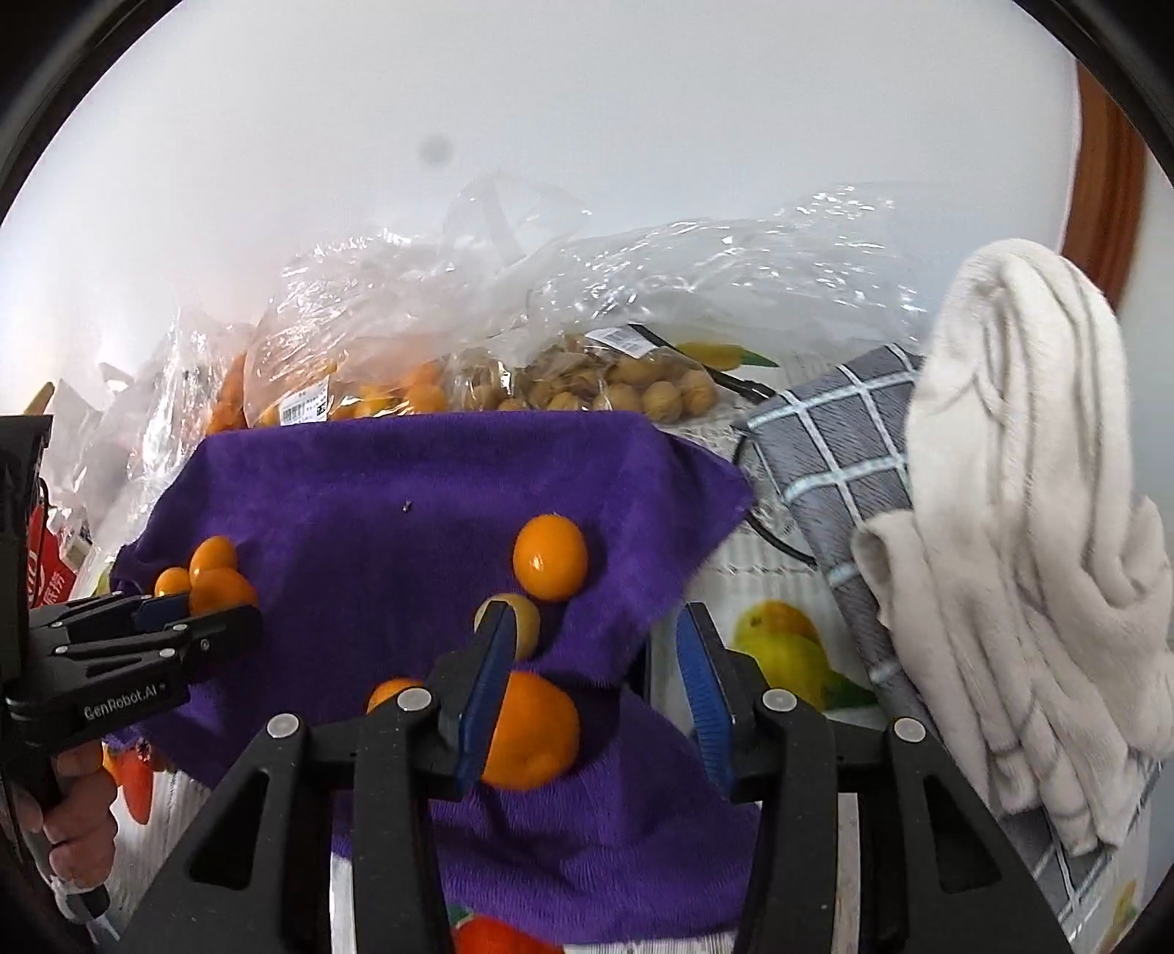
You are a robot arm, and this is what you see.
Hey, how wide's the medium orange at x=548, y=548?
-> 3.0 cm
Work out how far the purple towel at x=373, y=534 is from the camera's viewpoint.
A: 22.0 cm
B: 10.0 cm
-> A
